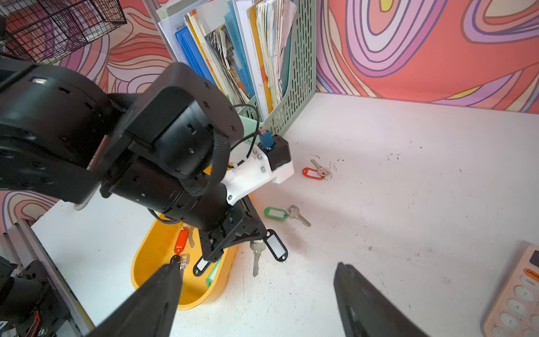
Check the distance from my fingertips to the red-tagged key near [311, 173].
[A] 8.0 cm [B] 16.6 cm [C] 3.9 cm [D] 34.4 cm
[D] 34.4 cm
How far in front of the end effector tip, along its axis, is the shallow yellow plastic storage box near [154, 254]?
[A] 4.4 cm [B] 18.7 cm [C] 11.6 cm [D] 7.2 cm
[B] 18.7 cm
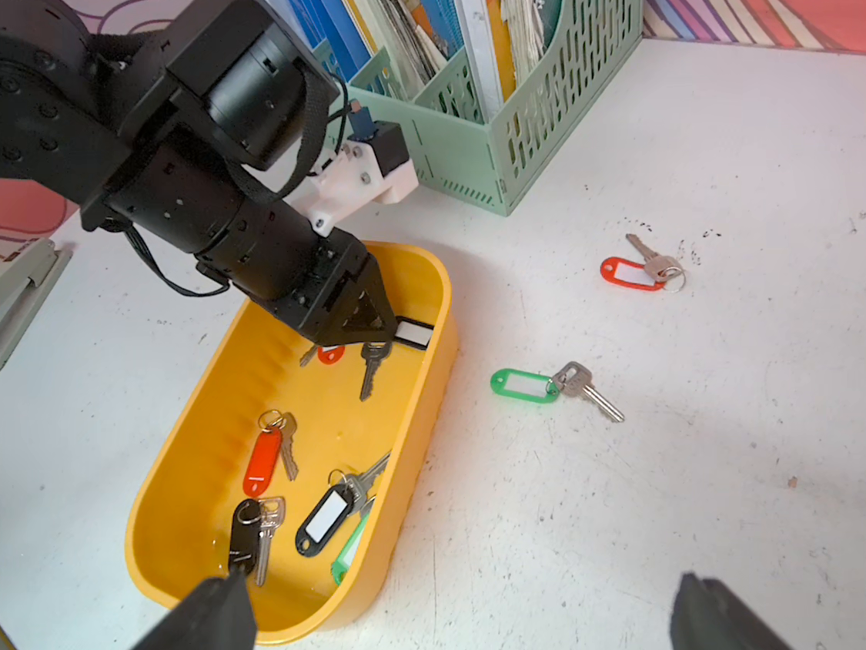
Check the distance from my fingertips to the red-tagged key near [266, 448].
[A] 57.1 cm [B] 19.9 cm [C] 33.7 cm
[C] 33.7 cm
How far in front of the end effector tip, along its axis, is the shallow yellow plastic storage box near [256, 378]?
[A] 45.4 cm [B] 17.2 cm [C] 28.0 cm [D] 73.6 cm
[C] 28.0 cm
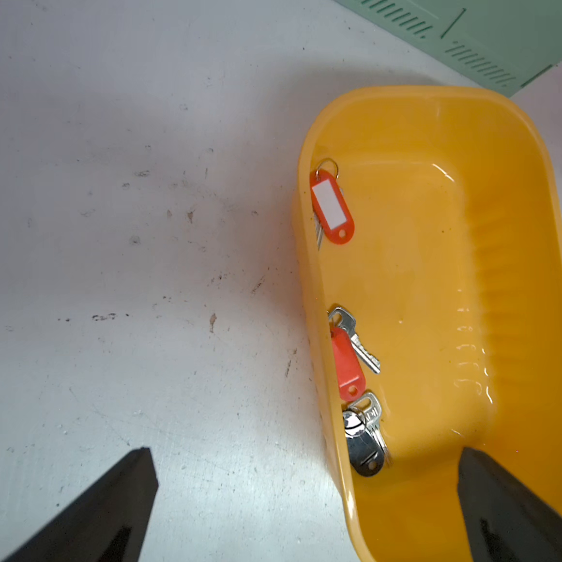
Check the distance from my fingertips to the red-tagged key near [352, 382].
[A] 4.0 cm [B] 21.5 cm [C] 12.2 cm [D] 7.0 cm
[C] 12.2 cm
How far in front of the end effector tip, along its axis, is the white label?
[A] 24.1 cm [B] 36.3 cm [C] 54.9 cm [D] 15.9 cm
[D] 15.9 cm
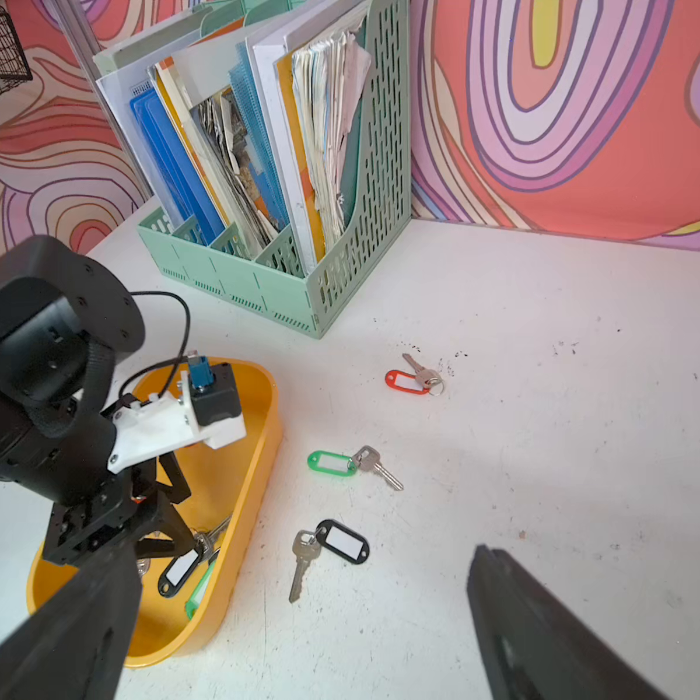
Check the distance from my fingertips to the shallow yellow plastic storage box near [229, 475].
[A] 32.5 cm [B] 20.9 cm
[A] 32.5 cm
